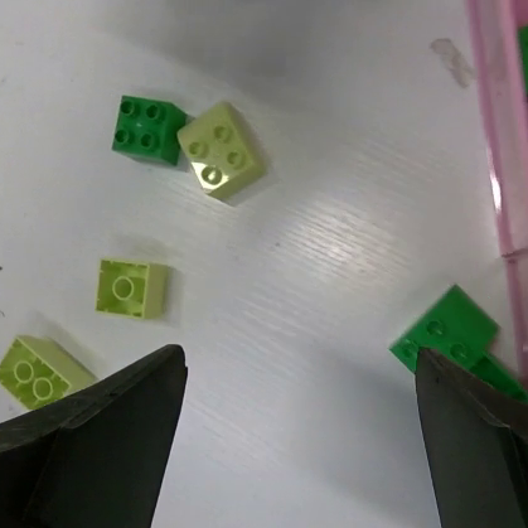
> Before the grasp: does the dark green lego at <148, 125> fit within a 2 centimetres grip aperture? (yes/no)
No
> In this picture, how far from the camera is the dark green lego at <148, 125>?
~27.3 centimetres
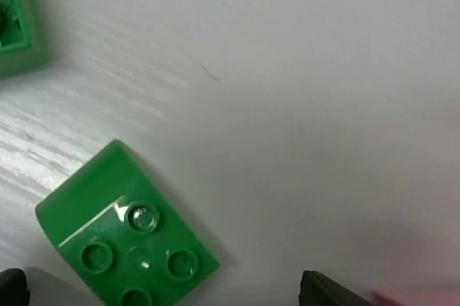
> In this picture, how far from the camera is the dark green lego at <107, 218>?
~13.1 centimetres
